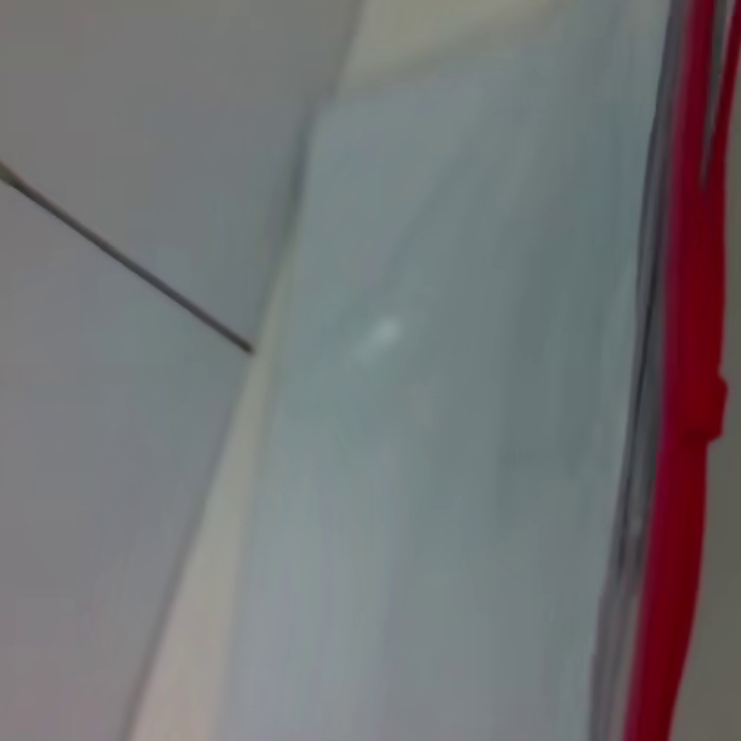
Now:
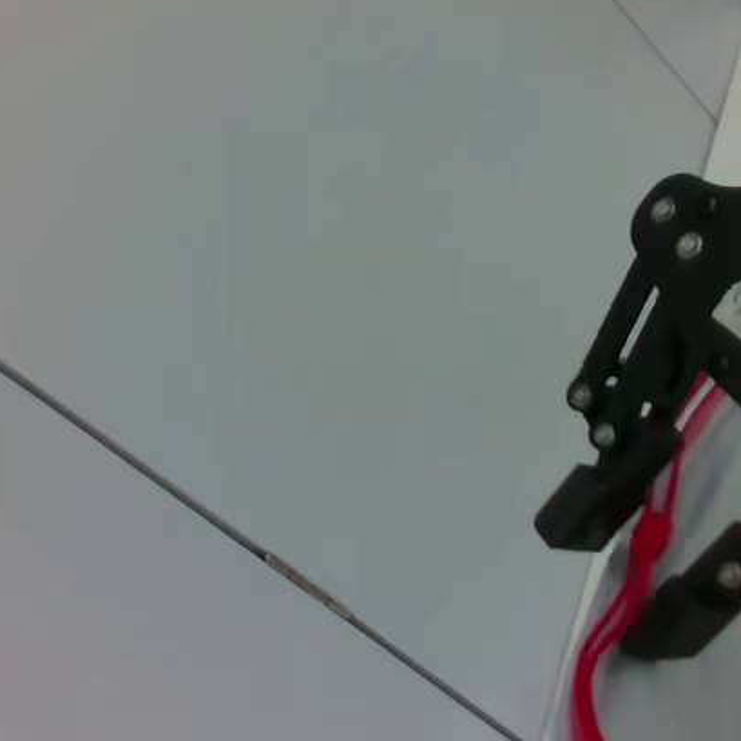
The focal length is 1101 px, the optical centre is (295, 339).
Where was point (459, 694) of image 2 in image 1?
[164, 285]
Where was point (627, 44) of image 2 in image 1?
out of view
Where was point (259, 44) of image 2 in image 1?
out of view
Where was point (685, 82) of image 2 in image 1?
out of view
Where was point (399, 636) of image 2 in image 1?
[87, 215]
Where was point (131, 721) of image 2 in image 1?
out of view
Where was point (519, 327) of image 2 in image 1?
out of view
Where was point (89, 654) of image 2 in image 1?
out of view
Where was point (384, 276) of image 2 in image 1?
out of view
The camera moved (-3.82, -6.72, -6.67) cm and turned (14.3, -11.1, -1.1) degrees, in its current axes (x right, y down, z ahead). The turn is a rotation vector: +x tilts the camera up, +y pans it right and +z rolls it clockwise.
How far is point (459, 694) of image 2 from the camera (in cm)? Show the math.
Match in image 1: (164, 285)
Lens distortion: small
Without the rotation = (164, 285) rotated by (-14.3, 11.1, 1.1) degrees = (377, 563)
Disparity in y = 563 - 694 = -131 px
Pixels from centre = 563 - 339 = 224 px
Depth = (focal length · move down - pixels from centre · move ahead) / disparity = (1101 · (-6.72) - 224 · (-6.67)) / (-131) = (-7398.72 - (-1494.08)) / (-131) = -5904.64 / (-131) = 45.1 cm
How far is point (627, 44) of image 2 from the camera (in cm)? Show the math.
Match in image 1: out of view, so can't triangulate
Depth ≈ 57.8 cm
